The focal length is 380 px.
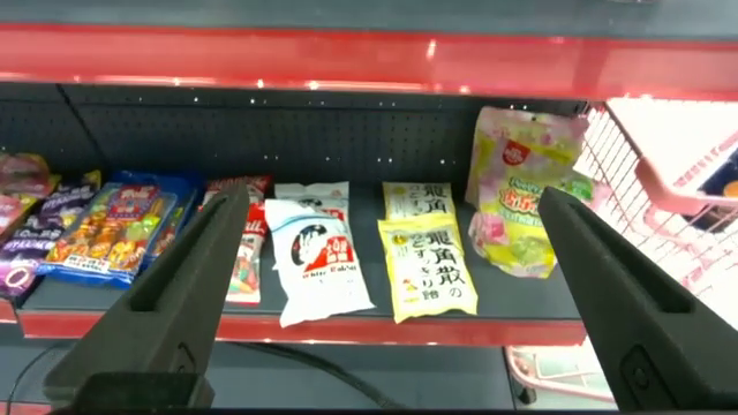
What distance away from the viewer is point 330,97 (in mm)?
584

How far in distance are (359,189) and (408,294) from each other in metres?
0.236

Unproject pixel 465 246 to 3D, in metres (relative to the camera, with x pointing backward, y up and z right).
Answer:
(-0.617, -0.046, 0.155)

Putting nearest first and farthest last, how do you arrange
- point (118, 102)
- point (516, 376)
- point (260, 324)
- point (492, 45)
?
point (492, 45) < point (260, 324) < point (118, 102) < point (516, 376)

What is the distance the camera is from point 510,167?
526 mm

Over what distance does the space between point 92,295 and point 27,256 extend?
132 mm

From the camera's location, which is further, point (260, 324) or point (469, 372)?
point (469, 372)

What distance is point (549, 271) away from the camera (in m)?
0.568

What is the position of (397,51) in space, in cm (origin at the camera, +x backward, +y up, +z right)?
(-25.7, 11.3, 1.9)

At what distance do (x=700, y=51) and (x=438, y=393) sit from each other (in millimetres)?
727

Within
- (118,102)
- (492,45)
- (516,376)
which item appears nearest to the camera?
(492,45)

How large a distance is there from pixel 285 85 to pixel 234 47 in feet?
0.137

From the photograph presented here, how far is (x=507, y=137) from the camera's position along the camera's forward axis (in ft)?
1.731

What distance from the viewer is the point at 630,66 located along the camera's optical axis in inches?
10.12

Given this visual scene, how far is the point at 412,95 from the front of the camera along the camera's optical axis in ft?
1.888

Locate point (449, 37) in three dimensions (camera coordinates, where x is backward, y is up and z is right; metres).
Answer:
(-0.253, 0.120, 0.053)

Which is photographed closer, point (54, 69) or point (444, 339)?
point (54, 69)

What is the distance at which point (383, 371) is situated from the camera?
0.819 metres

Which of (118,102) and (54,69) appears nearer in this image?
(54,69)

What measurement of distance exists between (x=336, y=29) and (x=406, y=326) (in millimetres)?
393

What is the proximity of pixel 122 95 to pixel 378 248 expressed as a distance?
473mm

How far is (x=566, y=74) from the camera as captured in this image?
0.260m

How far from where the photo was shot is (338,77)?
0.264 m
